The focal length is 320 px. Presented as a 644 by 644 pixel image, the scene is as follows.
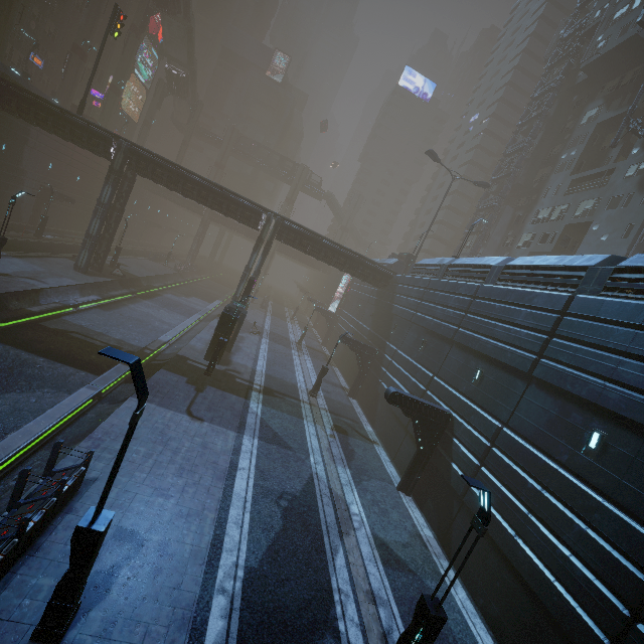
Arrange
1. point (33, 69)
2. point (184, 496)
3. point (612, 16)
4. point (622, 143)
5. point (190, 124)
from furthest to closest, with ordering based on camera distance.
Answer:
point (190, 124)
point (33, 69)
point (612, 16)
point (622, 143)
point (184, 496)

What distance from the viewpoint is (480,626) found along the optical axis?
35.4 ft

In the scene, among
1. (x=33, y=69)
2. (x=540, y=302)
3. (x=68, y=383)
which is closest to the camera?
(x=540, y=302)

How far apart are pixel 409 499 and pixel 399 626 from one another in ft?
24.1

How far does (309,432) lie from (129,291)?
23825 millimetres

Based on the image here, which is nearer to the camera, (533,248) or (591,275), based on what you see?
(591,275)

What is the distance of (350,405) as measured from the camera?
26.7 m

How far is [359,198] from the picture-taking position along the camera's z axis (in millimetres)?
74625

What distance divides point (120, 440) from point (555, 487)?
15.0 metres

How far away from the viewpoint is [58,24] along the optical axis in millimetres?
44031

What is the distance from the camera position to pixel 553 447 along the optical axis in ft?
37.0

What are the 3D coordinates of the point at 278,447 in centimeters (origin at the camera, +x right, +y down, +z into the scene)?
(-215, 616, 1582)

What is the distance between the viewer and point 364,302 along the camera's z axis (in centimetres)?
3816

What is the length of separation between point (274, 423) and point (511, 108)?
73.6 m

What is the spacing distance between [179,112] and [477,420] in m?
79.0

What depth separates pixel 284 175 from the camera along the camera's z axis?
73.6 m

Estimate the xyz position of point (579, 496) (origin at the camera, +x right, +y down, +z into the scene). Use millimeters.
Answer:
(7816, 5308, 9789)

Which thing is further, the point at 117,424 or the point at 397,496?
the point at 397,496

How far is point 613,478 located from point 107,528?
13.0 m

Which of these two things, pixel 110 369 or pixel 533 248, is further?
pixel 533 248

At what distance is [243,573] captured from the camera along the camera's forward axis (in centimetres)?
895

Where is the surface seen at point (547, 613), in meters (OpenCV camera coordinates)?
(6.68, 8.62, 9.52)

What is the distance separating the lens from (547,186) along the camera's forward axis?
38.0 meters
